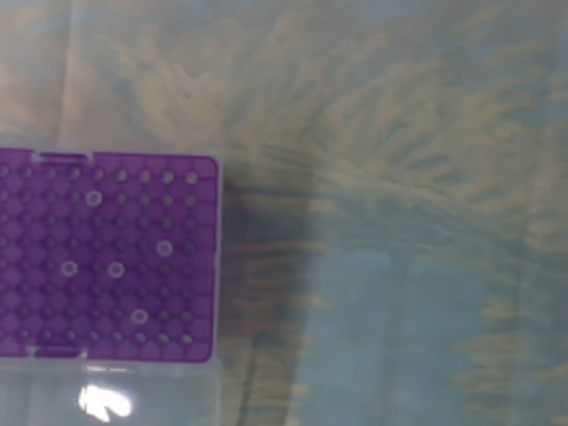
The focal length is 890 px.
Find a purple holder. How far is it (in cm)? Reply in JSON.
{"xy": [58, 255], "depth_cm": 33.9}
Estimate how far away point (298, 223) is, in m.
0.384
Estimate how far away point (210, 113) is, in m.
0.382
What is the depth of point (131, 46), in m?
0.381
